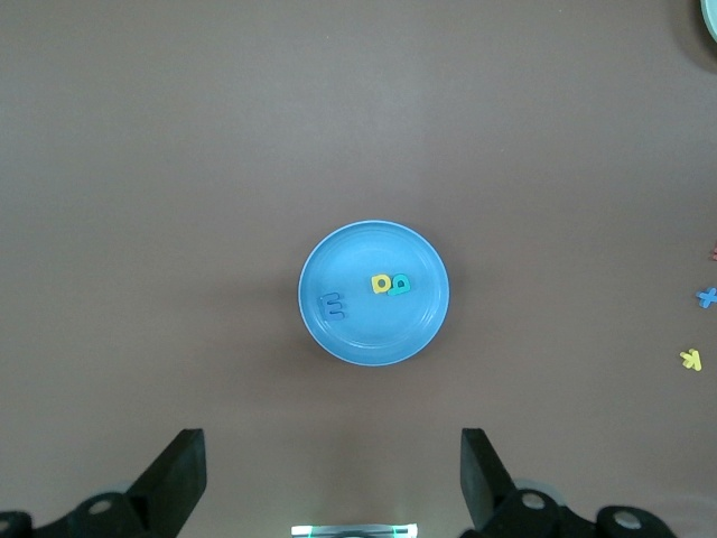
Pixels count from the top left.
Distance, the blue plate at x=375, y=291 to pixel x=633, y=50?

about 44.7 cm

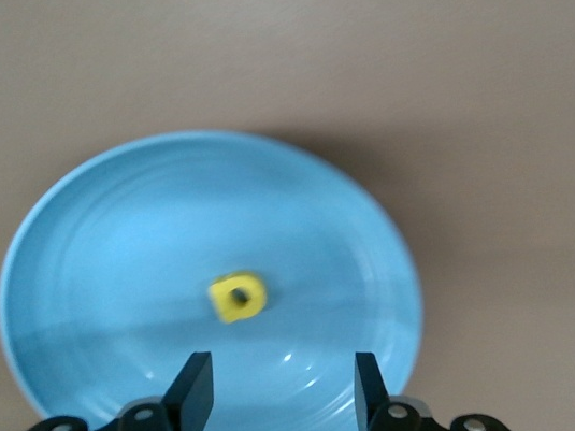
Distance, pixel x=22, y=36 to the blue plate at x=123, y=254?

about 10.4 cm

